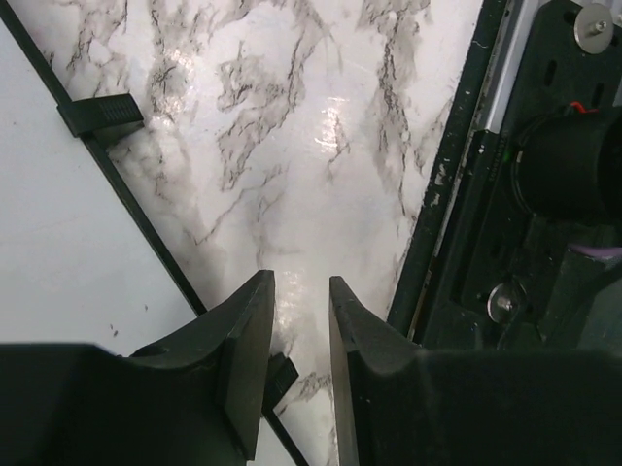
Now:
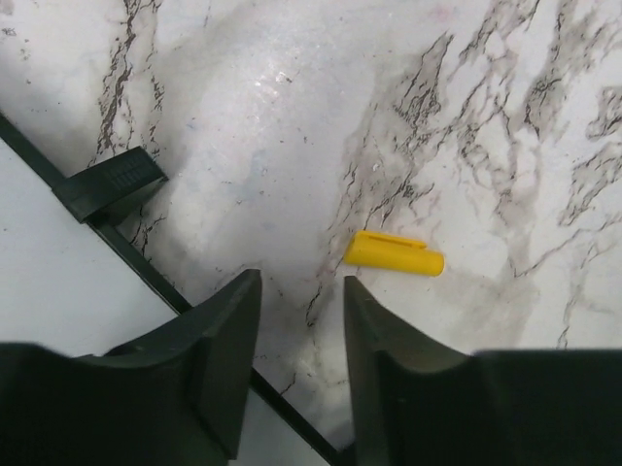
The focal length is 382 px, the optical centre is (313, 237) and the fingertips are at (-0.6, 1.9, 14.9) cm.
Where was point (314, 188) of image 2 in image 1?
out of view
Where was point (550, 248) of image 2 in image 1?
[221, 212]
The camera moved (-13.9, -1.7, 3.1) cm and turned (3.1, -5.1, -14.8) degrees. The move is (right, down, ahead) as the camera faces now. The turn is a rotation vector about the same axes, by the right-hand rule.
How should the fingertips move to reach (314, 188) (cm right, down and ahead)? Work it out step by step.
In image 1: out of view, so can't triangulate
Depth ≈ 15.9 cm
Right of the camera = (x - centre x) * depth / focal length = (314 - 313) * 15.9 / 382 = 0.0 cm
Down from the camera = (y - centre y) * depth / focal length = (188 - 237) * 15.9 / 382 = -2.0 cm
Offset = (right, down, depth) - fingertips = (0.0, -2.0, 15.9) - (-0.6, 1.9, 14.9) = (0.6, -3.9, 1.0) cm
Between the fingers? no
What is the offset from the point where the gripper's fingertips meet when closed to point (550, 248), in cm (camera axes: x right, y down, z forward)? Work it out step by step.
In image 1: (221, 212)
Lens distortion: small
Corrected for the turn = (221, 212) rotated by (-3.1, 5.1, 14.8) degrees = (263, 215)
Parallax in x = 263 - 550 = -287 px
Pixels from centre = 263 - 313 = -50 px
Depth = (focal length * move right - pixels from centre * move ahead) / parallax = (382 * (-13.9) - (-50) * 3.1) / (-287) = (-5309.8 - (-155)) / (-287) = -5154.8 / (-287) = 18.0 cm
Right of the camera = (x - centre x) * depth / focal length = (550 - 313) * 18.0 / 382 = 11.2 cm
Down from the camera = (y - centre y) * depth / focal length = (248 - 237) * 18.0 / 382 = 0.5 cm
Offset = (right, down, depth) - fingertips = (11.2, 0.5, 18.0) - (-0.6, 1.9, 14.9) = (11.8, -1.4, 3.1) cm
Between the fingers? no
